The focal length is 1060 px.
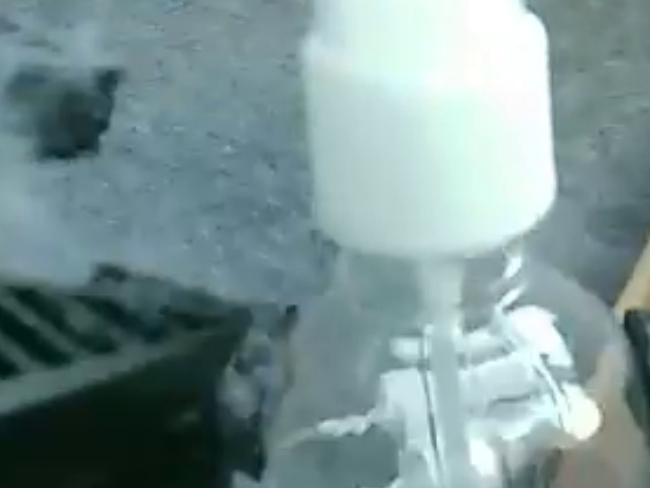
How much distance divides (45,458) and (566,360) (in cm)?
4.9

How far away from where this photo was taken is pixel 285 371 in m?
0.11

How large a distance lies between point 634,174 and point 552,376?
9.07 inches

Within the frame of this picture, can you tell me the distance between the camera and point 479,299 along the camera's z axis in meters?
0.10

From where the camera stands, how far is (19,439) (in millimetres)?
91

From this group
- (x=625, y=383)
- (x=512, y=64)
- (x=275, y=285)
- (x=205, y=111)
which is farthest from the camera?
(x=205, y=111)

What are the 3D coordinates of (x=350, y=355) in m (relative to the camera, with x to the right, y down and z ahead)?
(0.003, 0.011, 0.107)

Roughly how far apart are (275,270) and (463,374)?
0.21m

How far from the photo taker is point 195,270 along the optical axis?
0.32 m

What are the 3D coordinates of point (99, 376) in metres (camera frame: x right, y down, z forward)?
(-0.019, 0.011, 0.096)

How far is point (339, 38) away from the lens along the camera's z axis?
0.09 meters

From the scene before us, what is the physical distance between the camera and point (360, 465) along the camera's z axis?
0.11m

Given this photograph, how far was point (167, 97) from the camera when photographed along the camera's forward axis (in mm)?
364

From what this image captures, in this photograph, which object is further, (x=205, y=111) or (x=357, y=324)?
(x=205, y=111)

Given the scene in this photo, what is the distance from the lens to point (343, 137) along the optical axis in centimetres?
9.5

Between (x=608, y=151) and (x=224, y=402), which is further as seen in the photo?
(x=608, y=151)

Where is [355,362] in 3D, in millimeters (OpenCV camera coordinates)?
(3, 12, 107)

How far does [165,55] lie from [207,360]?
286 millimetres

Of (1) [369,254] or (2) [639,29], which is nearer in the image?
(1) [369,254]

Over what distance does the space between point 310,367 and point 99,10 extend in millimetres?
311

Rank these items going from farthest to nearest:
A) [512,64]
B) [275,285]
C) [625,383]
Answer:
[275,285], [625,383], [512,64]

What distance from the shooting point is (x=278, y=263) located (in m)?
0.32

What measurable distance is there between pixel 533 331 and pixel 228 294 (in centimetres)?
21.0
